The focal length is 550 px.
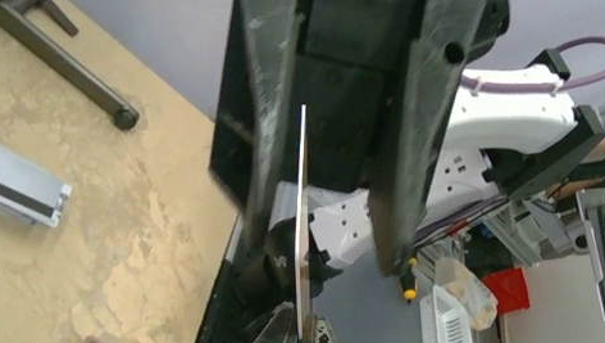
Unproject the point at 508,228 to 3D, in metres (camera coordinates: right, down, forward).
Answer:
(0.551, 0.151, 1.438)

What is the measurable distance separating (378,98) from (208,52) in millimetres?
646

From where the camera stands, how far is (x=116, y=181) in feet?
2.144

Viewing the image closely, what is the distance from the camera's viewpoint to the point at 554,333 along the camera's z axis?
111.42 inches

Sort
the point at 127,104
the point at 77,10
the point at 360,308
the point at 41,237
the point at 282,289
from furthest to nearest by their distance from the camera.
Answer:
the point at 360,308
the point at 77,10
the point at 127,104
the point at 282,289
the point at 41,237

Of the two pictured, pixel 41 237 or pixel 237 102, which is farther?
pixel 41 237

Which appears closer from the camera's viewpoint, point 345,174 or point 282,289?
point 345,174

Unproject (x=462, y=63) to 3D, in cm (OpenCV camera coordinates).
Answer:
(5.5, -3.6, 18.9)

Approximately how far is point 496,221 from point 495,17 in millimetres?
1236

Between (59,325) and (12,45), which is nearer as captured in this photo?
(59,325)

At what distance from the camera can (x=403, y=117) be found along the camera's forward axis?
175 mm

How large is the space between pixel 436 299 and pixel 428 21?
854 mm

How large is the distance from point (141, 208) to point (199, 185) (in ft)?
0.356

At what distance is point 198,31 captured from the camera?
2.629 feet

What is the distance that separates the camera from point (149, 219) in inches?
25.88

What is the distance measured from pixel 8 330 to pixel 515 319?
3.095 meters

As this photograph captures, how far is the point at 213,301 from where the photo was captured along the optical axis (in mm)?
653

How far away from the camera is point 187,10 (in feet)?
2.577

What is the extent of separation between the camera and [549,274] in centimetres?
311.5

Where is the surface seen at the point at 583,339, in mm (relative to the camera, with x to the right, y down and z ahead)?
(1452, 861, 2679)

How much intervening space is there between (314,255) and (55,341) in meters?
0.262

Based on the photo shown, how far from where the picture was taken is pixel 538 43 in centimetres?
74.8

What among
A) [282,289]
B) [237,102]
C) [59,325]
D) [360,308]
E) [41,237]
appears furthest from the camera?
[360,308]
